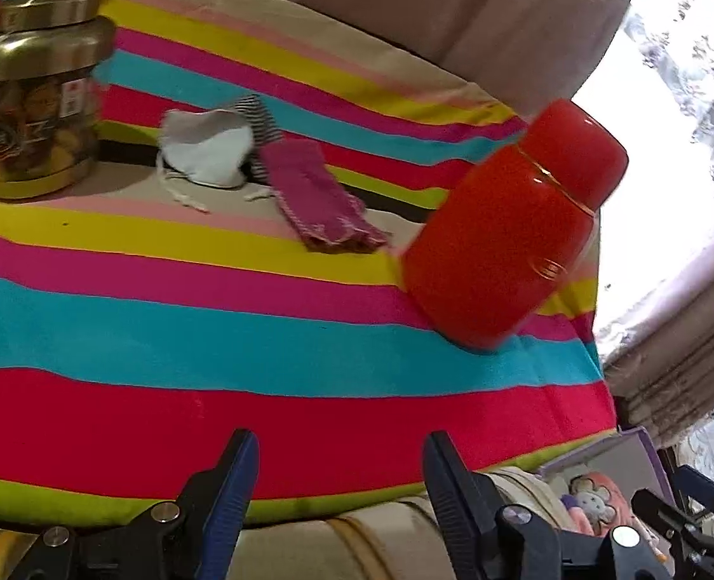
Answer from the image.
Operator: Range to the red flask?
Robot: Relative to the camera, the red flask sits at a depth of 28.1 cm.
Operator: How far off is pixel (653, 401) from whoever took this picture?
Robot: From the viewpoint of this photo, pixel (653, 401) is 141.5 cm away.
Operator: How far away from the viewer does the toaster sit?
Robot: I don't see the toaster anywhere in the frame.
